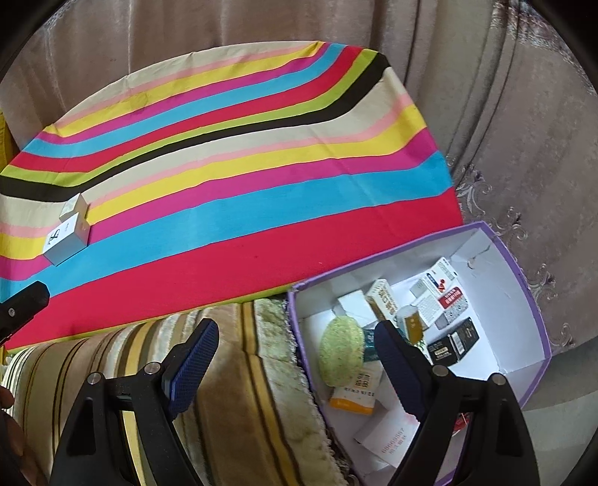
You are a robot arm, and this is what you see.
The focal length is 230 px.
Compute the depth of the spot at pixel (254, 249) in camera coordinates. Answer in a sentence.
That's 228 mm.
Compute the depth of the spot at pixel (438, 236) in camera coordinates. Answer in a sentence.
That's 237 mm.
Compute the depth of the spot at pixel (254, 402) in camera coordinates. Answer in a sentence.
That's 115 mm.
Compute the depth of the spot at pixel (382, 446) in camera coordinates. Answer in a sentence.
That's 179 mm.
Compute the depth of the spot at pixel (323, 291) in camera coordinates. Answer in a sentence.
That's 235 mm.
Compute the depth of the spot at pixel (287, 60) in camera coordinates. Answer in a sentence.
That's 436 mm.
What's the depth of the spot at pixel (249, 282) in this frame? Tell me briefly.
Estimated at 209 mm.
